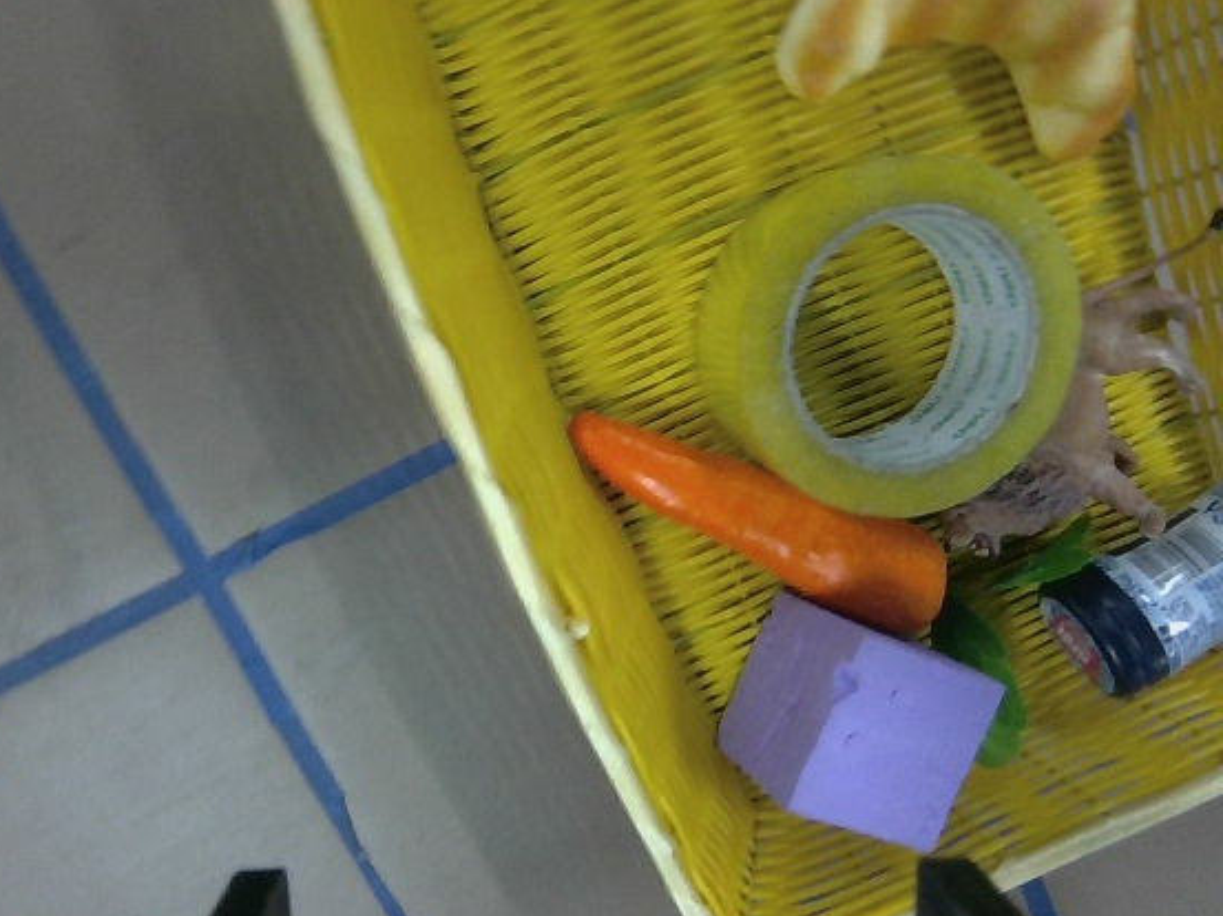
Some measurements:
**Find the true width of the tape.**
11.7 cm

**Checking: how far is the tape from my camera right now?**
31.3 cm

